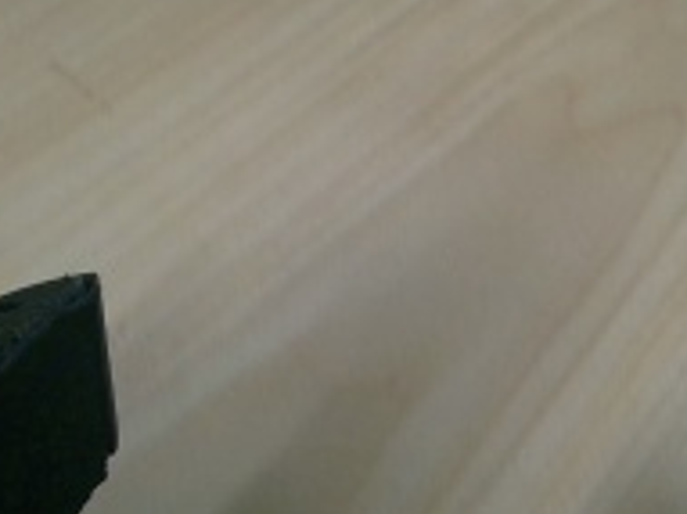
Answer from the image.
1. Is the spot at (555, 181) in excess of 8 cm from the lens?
Yes.
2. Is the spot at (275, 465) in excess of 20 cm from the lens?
No.
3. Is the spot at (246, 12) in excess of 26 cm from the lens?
No.
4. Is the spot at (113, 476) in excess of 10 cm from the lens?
Yes.
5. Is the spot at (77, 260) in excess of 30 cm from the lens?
No.
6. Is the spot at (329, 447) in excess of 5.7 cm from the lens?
Yes.
